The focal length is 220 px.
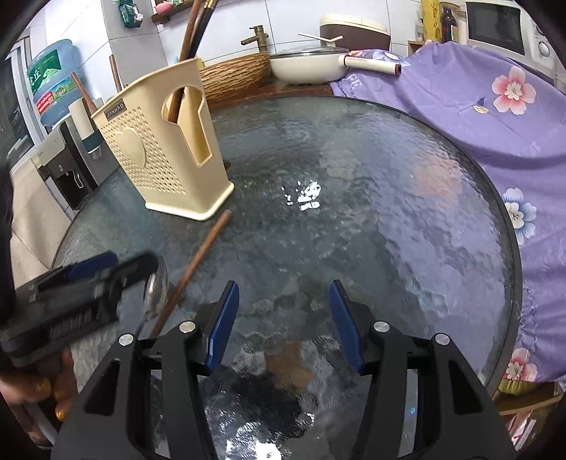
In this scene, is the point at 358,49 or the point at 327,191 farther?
the point at 358,49

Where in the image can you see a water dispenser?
(53,106)

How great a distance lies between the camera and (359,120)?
34.7 cm

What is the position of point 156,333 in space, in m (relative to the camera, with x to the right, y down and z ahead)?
(-0.104, 0.086, 0.141)

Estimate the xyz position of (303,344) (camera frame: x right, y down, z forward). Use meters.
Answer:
(0.013, 0.074, 0.125)

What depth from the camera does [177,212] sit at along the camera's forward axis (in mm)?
234

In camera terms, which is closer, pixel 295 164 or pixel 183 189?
pixel 183 189

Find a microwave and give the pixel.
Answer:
(495, 32)

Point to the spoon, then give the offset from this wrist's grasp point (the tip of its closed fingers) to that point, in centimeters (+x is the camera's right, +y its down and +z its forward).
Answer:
[155,290], offset (-10.0, 1.2, 1.5)

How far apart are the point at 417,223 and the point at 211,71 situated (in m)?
0.747

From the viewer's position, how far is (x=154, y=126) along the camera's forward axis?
140 millimetres

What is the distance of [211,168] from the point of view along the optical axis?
0.210 metres

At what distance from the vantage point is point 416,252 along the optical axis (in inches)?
6.00

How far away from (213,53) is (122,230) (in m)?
1.076

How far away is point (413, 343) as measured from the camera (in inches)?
2.57

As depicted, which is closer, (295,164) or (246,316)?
(246,316)

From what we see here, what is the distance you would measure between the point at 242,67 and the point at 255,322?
76.9cm

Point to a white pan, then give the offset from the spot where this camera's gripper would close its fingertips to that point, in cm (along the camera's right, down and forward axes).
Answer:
(307, 67), offset (7.6, -53.9, 40.8)

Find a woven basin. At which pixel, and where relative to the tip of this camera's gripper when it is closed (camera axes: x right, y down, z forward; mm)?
(236, 74), offset (-159, -565, 471)

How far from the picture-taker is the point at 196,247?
19.9cm

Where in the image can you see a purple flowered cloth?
(495, 116)

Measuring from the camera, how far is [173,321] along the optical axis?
148 mm

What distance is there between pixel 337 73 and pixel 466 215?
0.630 m
